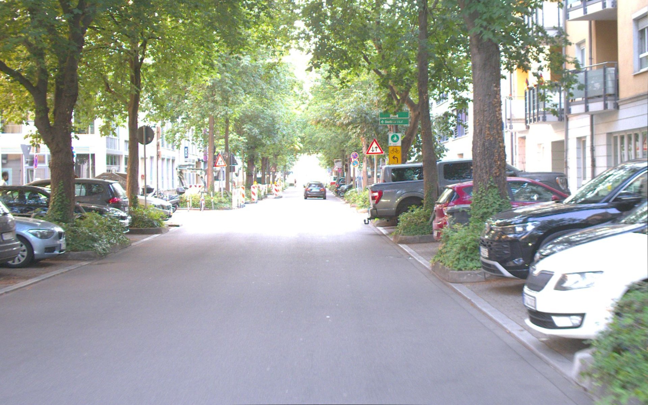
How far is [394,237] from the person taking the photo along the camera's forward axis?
1200 inches

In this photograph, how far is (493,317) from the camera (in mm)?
13324

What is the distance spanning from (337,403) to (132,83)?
32081mm

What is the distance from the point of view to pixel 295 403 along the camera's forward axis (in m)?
7.99

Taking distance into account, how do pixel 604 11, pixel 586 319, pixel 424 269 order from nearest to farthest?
pixel 586 319
pixel 424 269
pixel 604 11

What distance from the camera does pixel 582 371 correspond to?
9.03 meters

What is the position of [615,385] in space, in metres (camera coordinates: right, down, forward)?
(1.99, 1.26, 7.82)

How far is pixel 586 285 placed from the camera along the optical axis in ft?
32.4

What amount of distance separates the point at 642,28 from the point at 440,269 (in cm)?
1438

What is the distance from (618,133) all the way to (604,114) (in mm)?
1511

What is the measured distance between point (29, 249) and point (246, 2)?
7366mm

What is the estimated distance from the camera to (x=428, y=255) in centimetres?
2388

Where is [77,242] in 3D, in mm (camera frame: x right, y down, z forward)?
(-4832, 860, 22897)

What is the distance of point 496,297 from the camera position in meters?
15.0

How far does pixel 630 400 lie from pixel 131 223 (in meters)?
22.7

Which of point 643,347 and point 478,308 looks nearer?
point 643,347

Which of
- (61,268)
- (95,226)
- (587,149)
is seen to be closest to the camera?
(61,268)

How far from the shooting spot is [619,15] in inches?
1342

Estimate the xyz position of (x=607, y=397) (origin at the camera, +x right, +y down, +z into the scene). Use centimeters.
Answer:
(197, 137, 798)

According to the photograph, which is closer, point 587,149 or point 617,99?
point 617,99

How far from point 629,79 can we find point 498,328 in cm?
2213

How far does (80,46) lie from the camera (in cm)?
2435

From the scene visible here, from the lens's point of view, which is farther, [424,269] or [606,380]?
[424,269]
